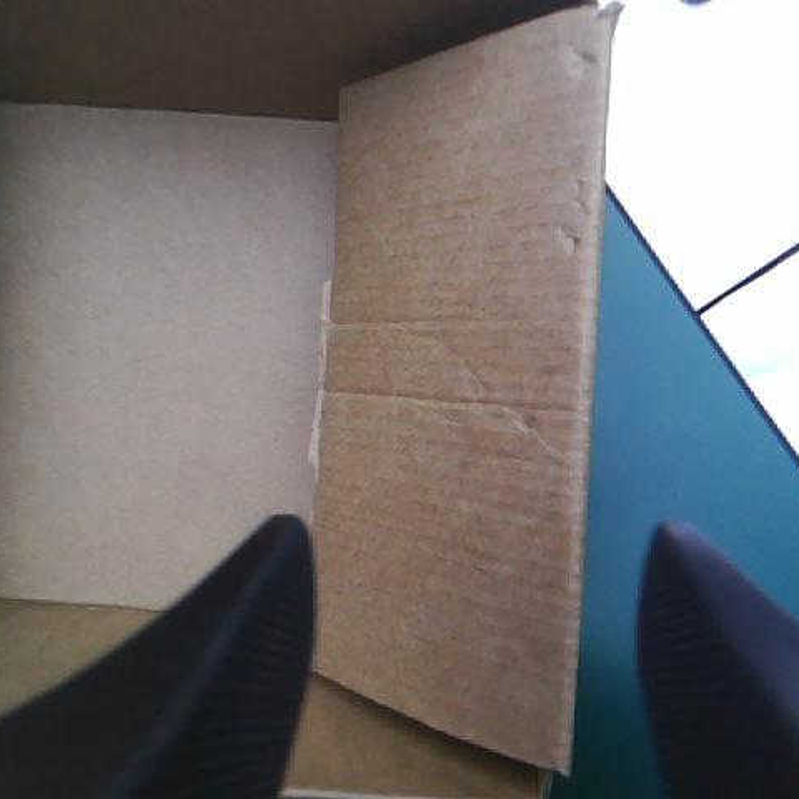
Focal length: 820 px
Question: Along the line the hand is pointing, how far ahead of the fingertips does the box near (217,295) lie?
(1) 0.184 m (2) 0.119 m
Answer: 1

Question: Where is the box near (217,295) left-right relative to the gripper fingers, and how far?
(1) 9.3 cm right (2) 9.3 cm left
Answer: 2

